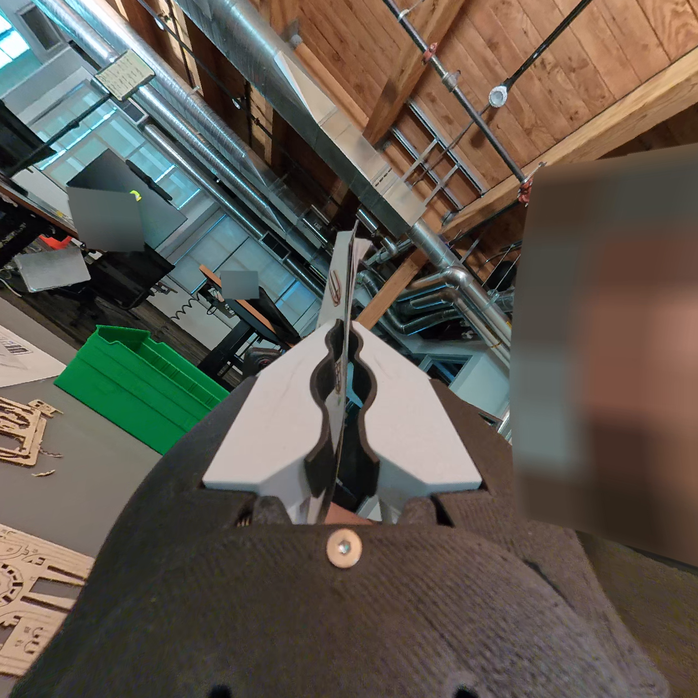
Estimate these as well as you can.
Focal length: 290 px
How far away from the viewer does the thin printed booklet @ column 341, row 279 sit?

13 cm

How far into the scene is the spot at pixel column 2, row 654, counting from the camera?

17 cm

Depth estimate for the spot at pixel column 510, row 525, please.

6 cm

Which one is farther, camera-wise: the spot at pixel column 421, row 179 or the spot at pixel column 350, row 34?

the spot at pixel column 421, row 179

